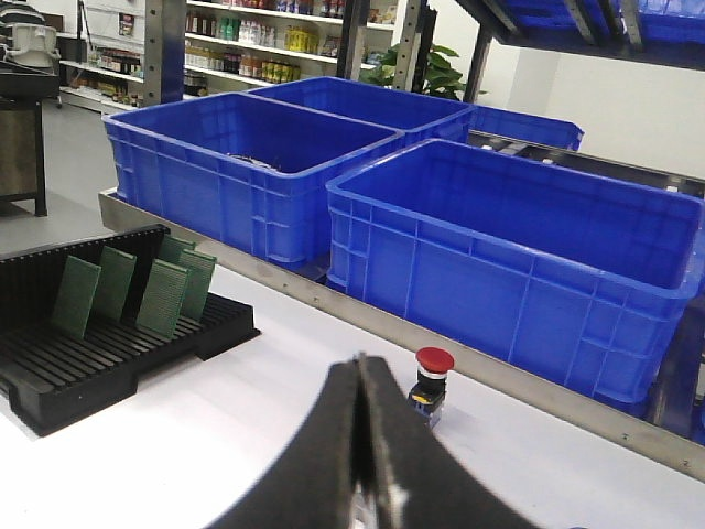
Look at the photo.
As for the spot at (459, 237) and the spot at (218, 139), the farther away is the spot at (218, 139).
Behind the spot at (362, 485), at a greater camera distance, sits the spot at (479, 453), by 43.3cm.
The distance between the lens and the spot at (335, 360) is 64.8cm.
